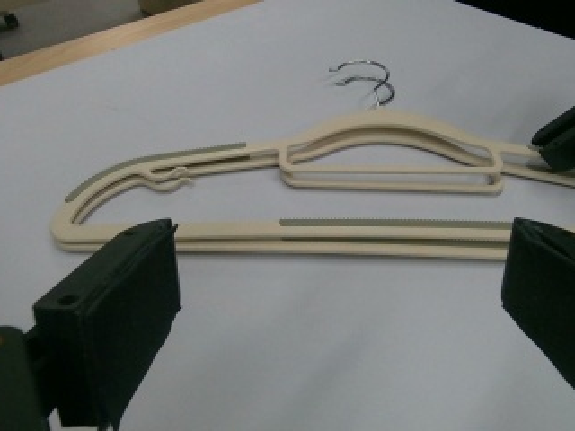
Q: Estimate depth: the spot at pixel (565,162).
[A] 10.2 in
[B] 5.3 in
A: A
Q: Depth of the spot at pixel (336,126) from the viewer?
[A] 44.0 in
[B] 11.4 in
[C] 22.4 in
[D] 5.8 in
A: B
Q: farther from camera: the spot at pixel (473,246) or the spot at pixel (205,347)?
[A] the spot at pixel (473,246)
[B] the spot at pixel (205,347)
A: A
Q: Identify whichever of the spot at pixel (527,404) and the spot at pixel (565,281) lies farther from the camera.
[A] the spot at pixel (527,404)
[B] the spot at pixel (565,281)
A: A
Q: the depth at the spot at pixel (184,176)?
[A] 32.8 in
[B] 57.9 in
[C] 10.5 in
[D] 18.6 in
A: C
